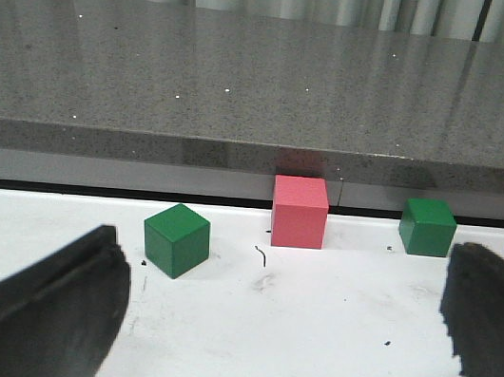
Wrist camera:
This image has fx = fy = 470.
Would you say the large pink cube at (300,212) is wider than 4 in?
(A) Yes
(B) No
=> B
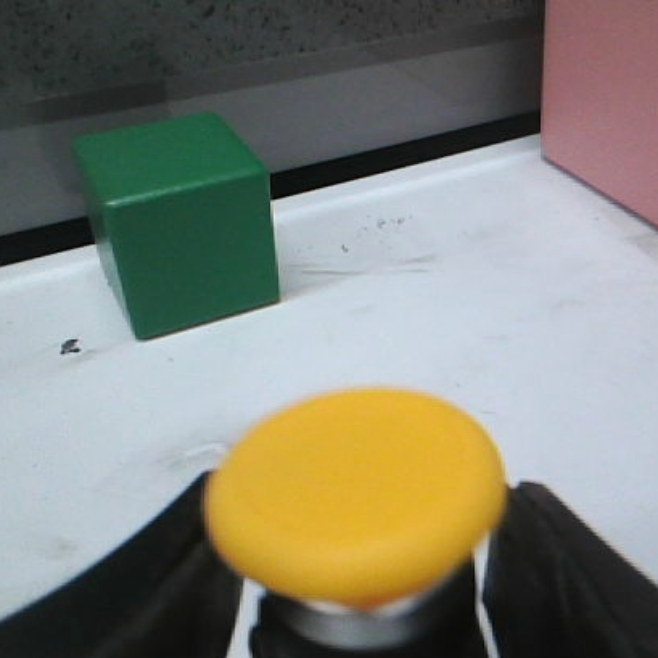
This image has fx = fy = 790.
Would you say the button is wider than 0.6 in?
(A) Yes
(B) No
=> A
